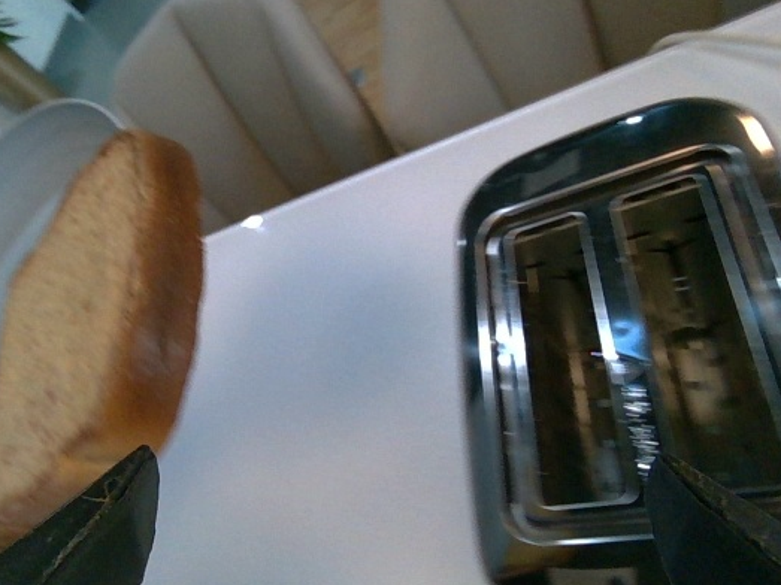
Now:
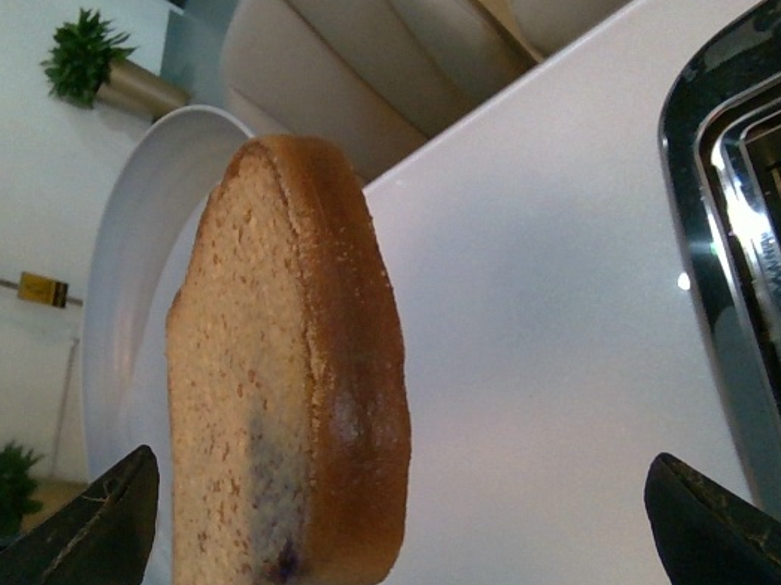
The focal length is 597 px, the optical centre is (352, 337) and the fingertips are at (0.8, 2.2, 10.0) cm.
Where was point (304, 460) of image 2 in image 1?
[114, 353]
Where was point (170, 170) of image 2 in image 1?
[36, 158]
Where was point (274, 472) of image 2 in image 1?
[87, 371]
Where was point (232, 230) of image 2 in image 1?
[92, 197]
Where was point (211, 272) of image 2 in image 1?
[66, 231]
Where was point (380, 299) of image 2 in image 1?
[193, 255]
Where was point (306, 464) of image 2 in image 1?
[116, 357]
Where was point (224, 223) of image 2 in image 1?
[87, 191]
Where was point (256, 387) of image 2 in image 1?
[86, 312]
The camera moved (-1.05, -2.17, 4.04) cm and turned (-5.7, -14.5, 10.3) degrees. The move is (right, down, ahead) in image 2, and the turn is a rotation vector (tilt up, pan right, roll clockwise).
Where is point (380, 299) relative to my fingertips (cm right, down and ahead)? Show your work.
Same point in image 1: (193, 255)
Lens distortion: small
Without the rotation = (193, 255) rotated by (5.7, 14.5, -10.3) degrees = (329, 214)
Disparity in y = 214 - 299 = -85 px
Pixels from centre = 214 - 337 = -123 px
Depth = (focal length × move down - pixels from centre × move ahead) / disparity = (597 × (-2.17) - (-123) × 4.04) / (-85) = (-1295.49 - (-496.92)) / (-85) = -798.57 / (-85) = 9.4 cm
Right of the camera = (x - centre x) × depth / focal length = (380 - 352) × 9.4 / 597 = 0.4 cm
Down from the camera = (y - centre y) × depth / focal length = (299 - 337) × 9.4 / 597 = -0.6 cm
From the fingertips = (right, down, depth) - fingertips = (0.4, -0.6, 9.4) - (0.8, 2.2, 10.0) = (-0.4, -2.8, -0.6) cm
Between the fingers? no
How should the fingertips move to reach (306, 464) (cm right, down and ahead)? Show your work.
Same point in image 1: (116, 357)
Lens distortion: small
Without the rotation = (116, 357) rotated by (5.7, 14.5, -10.3) degrees = (279, 324)
Disparity in y = 324 - 464 = -140 px
Pixels from centre = 324 - 337 = -13 px
Depth = (focal length × move down - pixels from centre × move ahead) / disparity = (597 × (-2.17) - (-13) × 4.04) / (-140) = (-1295.49 - (-52.52)) / (-140) = -1242.97 / (-140) = 8.9 cm
Right of the camera = (x - centre x) × depth / focal length = (306 - 352) × 8.9 / 597 = -0.7 cm
Down from the camera = (y - centre y) × depth / focal length = (464 - 337) × 8.9 / 597 = 1.9 cm
From the fingertips = (right, down, depth) - fingertips = (-0.7, 1.9, 8.9) - (0.8, 2.2, 10.0) = (-1.5, -0.3, -1.1) cm
Between the fingers? yes
